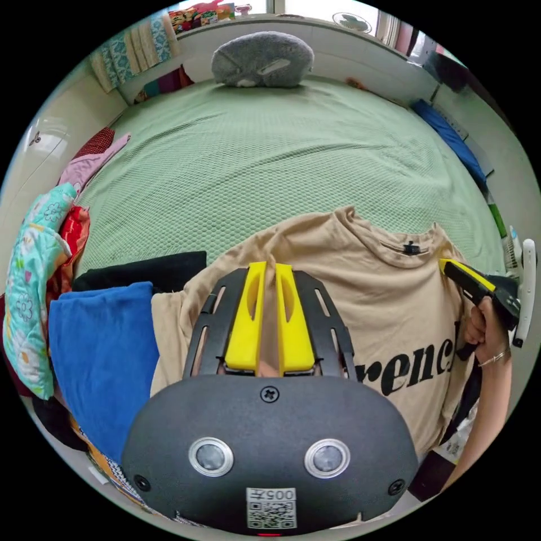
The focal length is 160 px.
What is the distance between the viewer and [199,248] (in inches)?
7.53

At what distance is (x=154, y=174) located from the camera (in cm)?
24.0

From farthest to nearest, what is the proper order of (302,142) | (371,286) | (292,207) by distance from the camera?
(302,142)
(292,207)
(371,286)

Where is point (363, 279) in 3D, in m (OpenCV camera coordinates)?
(0.111, 0.007, 0.176)

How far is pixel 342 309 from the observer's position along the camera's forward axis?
178 millimetres

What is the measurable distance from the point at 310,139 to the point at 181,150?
0.281 meters

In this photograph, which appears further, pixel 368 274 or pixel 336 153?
pixel 336 153

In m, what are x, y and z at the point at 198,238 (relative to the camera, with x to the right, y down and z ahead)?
(-0.099, -0.048, 0.195)

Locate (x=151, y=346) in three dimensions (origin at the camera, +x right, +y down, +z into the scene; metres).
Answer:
(-0.114, 0.067, 0.112)

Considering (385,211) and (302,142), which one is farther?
(302,142)

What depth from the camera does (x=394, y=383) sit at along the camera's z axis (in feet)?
0.504

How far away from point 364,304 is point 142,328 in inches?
9.77

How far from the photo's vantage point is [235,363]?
6.1cm

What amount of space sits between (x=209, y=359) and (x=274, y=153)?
310 millimetres

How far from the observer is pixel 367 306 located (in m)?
0.179

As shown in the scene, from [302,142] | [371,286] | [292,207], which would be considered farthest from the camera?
[302,142]

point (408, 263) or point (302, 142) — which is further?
point (302, 142)

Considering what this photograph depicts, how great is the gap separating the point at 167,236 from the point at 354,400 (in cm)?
26.1

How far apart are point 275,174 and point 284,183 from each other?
25 millimetres

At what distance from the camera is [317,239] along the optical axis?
18.3cm

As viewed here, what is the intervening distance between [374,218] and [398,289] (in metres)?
0.111

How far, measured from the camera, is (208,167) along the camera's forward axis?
22.7 centimetres

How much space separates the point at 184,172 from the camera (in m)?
0.227
